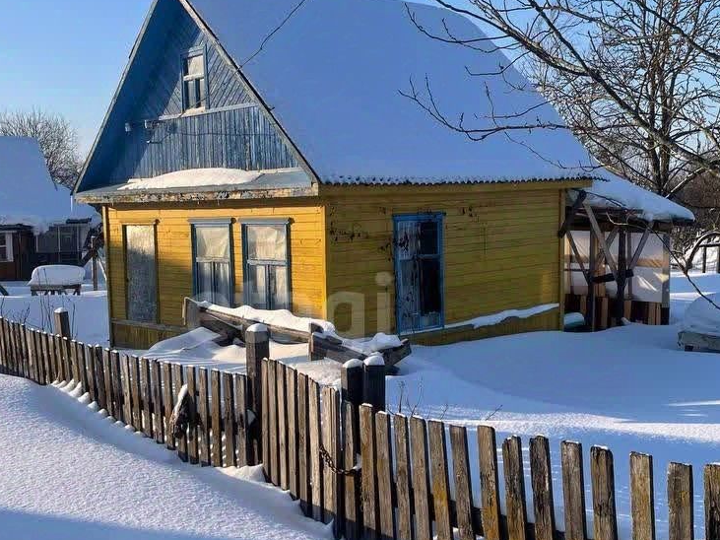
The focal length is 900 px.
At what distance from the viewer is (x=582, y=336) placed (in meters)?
16.4

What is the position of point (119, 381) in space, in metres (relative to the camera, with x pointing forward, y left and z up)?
(7.75, 2.12, -0.99)

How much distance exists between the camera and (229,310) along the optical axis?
13582mm

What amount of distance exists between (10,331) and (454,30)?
11.4m

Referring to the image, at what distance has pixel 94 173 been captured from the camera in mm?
17519

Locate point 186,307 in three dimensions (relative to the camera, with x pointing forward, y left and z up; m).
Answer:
(14.26, 2.79, -0.61)

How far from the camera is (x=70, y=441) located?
6258 millimetres

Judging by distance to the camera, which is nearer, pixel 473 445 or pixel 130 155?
pixel 473 445

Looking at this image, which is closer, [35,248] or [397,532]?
[397,532]

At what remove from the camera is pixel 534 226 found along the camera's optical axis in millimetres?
16624

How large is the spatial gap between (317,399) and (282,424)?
21.8 inches

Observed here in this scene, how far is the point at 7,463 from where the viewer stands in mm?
5670

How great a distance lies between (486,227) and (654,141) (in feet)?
38.0

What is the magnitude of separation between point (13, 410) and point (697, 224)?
66.6 feet

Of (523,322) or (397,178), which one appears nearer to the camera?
(397,178)

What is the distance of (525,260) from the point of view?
53.9 ft

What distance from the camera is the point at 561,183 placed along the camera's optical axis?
54.6 ft

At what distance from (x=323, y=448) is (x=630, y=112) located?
2663 millimetres

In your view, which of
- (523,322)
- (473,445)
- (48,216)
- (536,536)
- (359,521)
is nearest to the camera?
(536,536)

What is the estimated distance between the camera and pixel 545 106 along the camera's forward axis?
57.9 ft

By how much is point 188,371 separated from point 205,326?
6767mm

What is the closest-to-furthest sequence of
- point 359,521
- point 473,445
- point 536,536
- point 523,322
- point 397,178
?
point 536,536 < point 359,521 < point 473,445 < point 397,178 < point 523,322

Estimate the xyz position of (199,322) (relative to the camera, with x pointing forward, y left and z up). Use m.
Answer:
(13.95, 2.53, -0.83)
